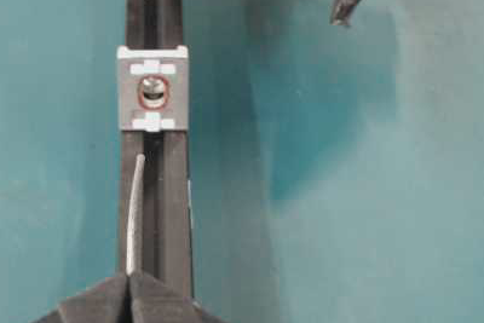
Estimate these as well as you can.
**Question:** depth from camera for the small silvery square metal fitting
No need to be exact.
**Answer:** 21 cm, roughly.

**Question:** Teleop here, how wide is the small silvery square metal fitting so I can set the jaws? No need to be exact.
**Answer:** Best guess: 2 cm.

